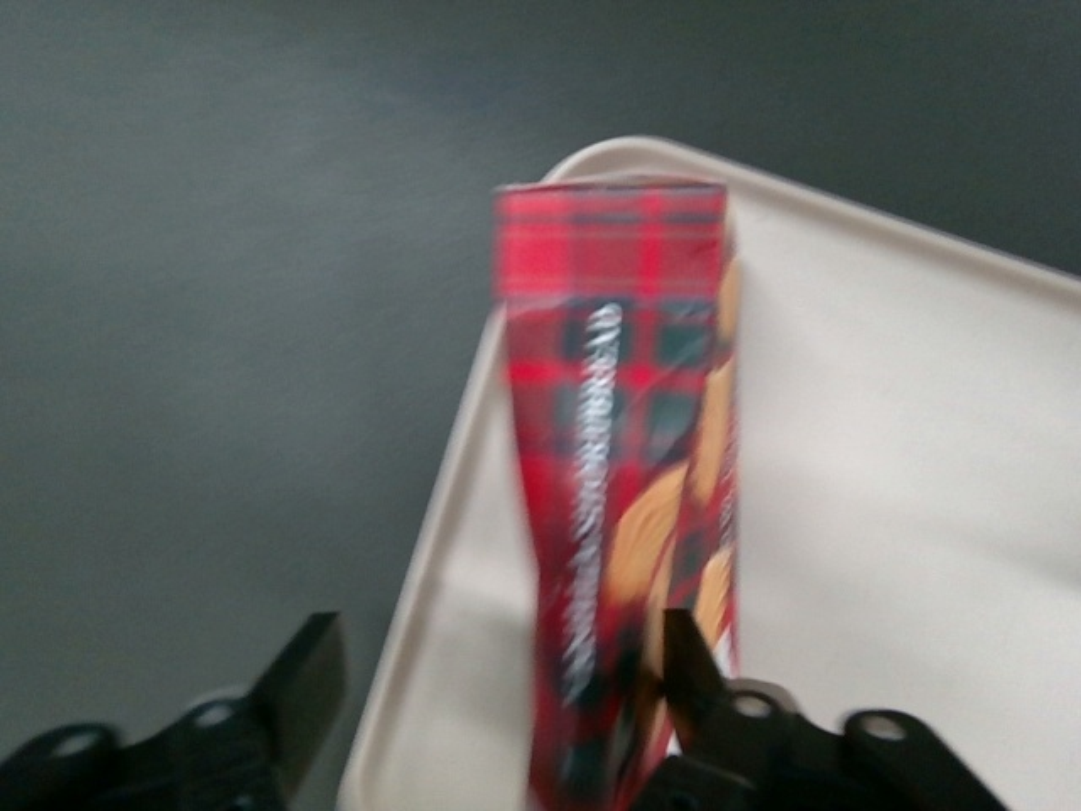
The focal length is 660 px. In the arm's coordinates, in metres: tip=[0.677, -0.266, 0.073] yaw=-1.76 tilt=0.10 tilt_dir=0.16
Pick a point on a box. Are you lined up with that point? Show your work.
Box: pixel (617, 423)
Spot straight below the gripper: (516, 550)
Error right in the picture ~ 0.029 m
Error up in the picture ~ 0.052 m
Picture right, in the arm's axes = (cos(yaw), sin(yaw)) = (cos(-1.76), sin(-1.76)) = (-0.188, -0.982)
Picture up, in the arm's axes = (-sin(yaw), cos(yaw)) = (0.982, -0.188)
Move = error right * picture right + error up * picture up = 0.029 * (-0.188, -0.982) + 0.052 * (0.982, -0.188) = (0.046, -0.038) m
Goal = tip + move = (0.677, -0.266) + (0.046, -0.038) = (0.723, -0.304) m
Distance to move = sqrt(0.046**2 + (-0.038)**2) = 0.060 m
Lined up (within 0.02 m)? 0.060 >= 0.02, so no
